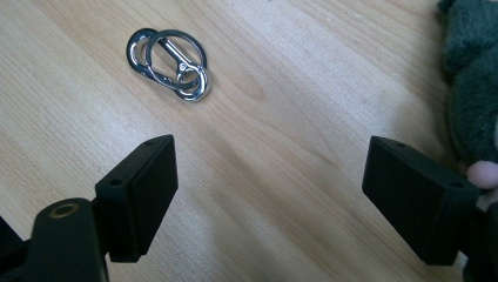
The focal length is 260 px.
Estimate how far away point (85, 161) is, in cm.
13.0
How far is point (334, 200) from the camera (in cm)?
11.9
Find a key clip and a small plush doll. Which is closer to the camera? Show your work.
Key clip: pixel (190, 91), depth ≈ 12.6 cm
Small plush doll: pixel (469, 14), depth ≈ 10.4 cm
Comparison: 10.4 < 12.6
Answer: small plush doll
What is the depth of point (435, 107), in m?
0.121
